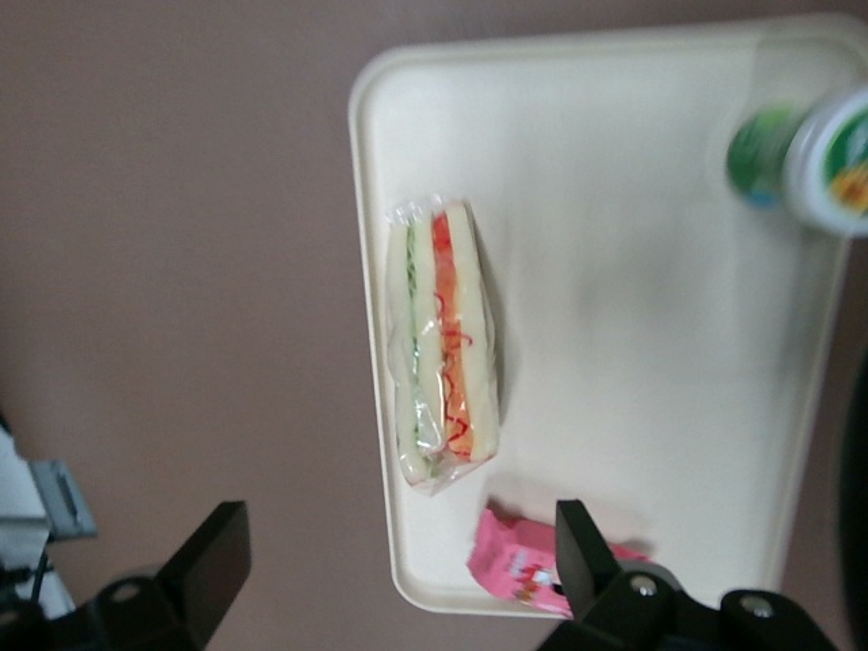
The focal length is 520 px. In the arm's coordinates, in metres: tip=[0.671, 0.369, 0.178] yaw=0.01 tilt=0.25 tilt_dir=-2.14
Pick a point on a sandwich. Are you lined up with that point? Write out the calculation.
Sandwich: at (442, 346)
Spot straight below the gripper: (457, 340)
Error right in the image: about -0.008 m
Error up in the image: about -0.003 m
Image right, in the arm's axes = (cos(yaw), sin(yaw)) = (cos(0.01), sin(0.01)) = (1.000, 0.010)
Image up, in the arm's axes = (-sin(yaw), cos(yaw)) = (-0.010, 1.000)
Move = error right * image right + error up * image up = -0.008 * (1.000, 0.010) + (-0.003) * (-0.010, 1.000) = (-0.008, -0.003) m
Target = tip + move = (0.671, 0.369) + (-0.008, -0.003) = (0.663, 0.366) m
Distance to move = sqrt((-0.008)^2 + (-0.003)^2) = 0.009 m
Lined up (within 0.02 m)? 0.009 < 0.02, so yes
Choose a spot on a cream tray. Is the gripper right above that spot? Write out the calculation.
Cream tray: at (612, 271)
Spot straight below the gripper: (457, 340)
Error right in the image: about 0.085 m
Error up in the image: about 0.029 m
Image right, in the arm's axes = (cos(yaw), sin(yaw)) = (cos(0.01), sin(0.01)) = (1.000, 0.010)
Image up, in the arm's axes = (-sin(yaw), cos(yaw)) = (-0.010, 1.000)
Move = error right * image right + error up * image up = 0.085 * (1.000, 0.010) + 0.029 * (-0.010, 1.000) = (0.085, 0.030) m
Target = tip + move = (0.671, 0.369) + (0.085, 0.030) = (0.756, 0.399) m
Distance to move = sqrt(0.085^2 + 0.030^2) = 0.090 m
Lined up (within 0.02 m)? 0.090 >= 0.02, so no
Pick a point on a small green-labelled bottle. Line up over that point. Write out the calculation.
Small green-labelled bottle: at (814, 156)
Spot straight below the gripper: (457, 340)
Error right in the image: about 0.143 m
Error up in the image: about 0.095 m
Image right, in the arm's axes = (cos(yaw), sin(yaw)) = (cos(0.01), sin(0.01)) = (1.000, 0.010)
Image up, in the arm's axes = (-sin(yaw), cos(yaw)) = (-0.010, 1.000)
Move = error right * image right + error up * image up = 0.143 * (1.000, 0.010) + 0.095 * (-0.010, 1.000) = (0.142, 0.096) m
Target = tip + move = (0.671, 0.369) + (0.142, 0.096) = (0.813, 0.465) m
Distance to move = sqrt(0.142^2 + 0.096^2) = 0.171 m
Lined up before moving (within 0.02 m)? 0.171 >= 0.02, so no
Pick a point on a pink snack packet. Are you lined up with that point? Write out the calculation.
Pink snack packet: at (521, 567)
Spot straight below the gripper: (457, 340)
Error right in the image: about 0.039 m
Error up in the image: about -0.163 m
Image right, in the arm's axes = (cos(yaw), sin(yaw)) = (cos(0.01), sin(0.01)) = (1.000, 0.010)
Image up, in the arm's axes = (-sin(yaw), cos(yaw)) = (-0.010, 1.000)
Move = error right * image right + error up * image up = 0.039 * (1.000, 0.010) + (-0.163) * (-0.010, 1.000) = (0.041, -0.163) m
Target = tip + move = (0.671, 0.369) + (0.041, -0.163) = (0.712, 0.206) m
Distance to move = sqrt(0.041^2 + (-0.163)^2) = 0.168 m
Lined up (within 0.02 m)? 0.168 >= 0.02, so no
